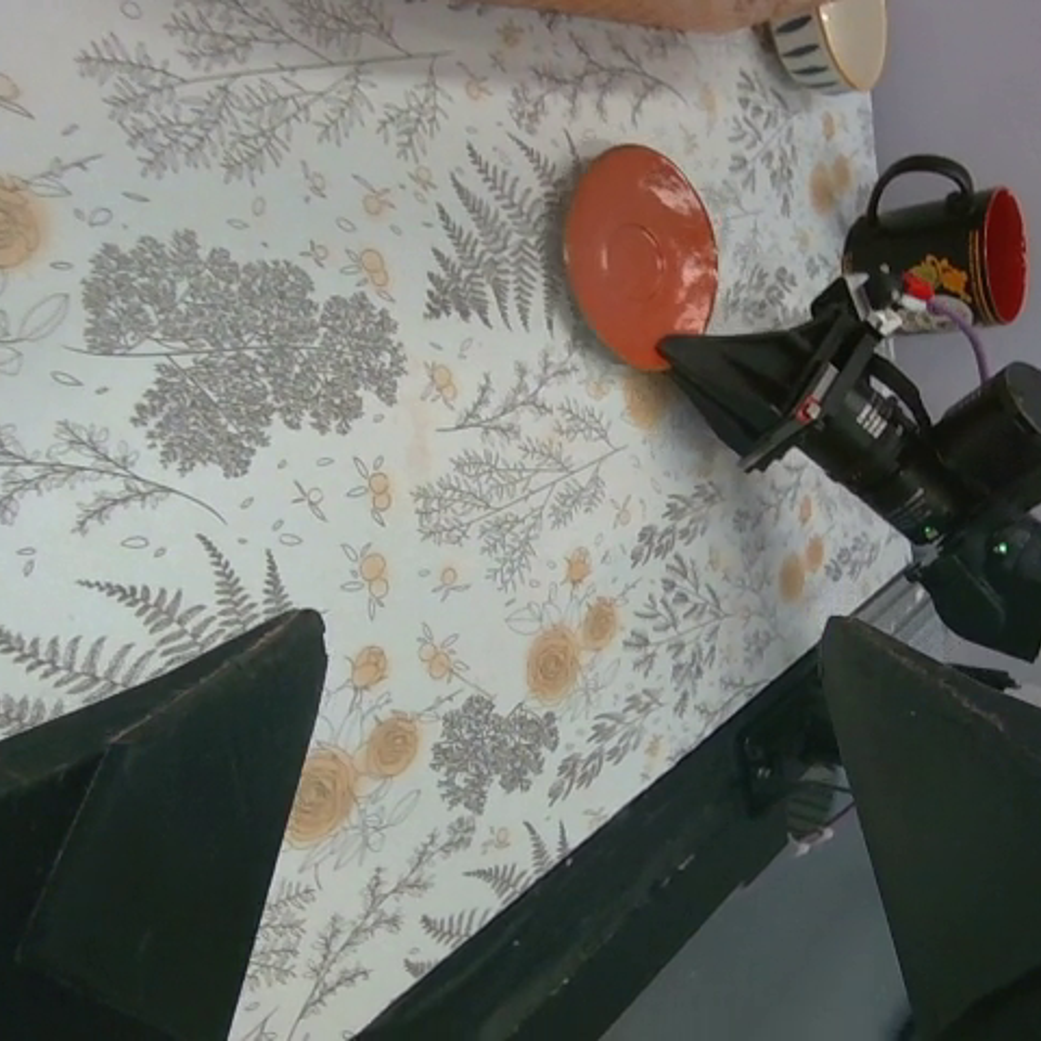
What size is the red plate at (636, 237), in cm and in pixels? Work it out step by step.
Real span ≈ 12.0 cm
Edges: (640, 146), (640, 367)
Apparent span = 367 - 146 = 221 px
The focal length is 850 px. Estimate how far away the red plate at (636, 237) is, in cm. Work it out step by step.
Depth = focal length × real span / apparent span = 850 × 12.0 / 221 = 46.2 cm
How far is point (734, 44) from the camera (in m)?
0.564
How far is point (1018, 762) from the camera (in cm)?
8.4
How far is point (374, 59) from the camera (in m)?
0.363
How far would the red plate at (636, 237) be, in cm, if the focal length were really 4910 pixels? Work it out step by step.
Depth = focal length × real span / apparent span = 4910 × 12.0 / 221 = 266.6 cm
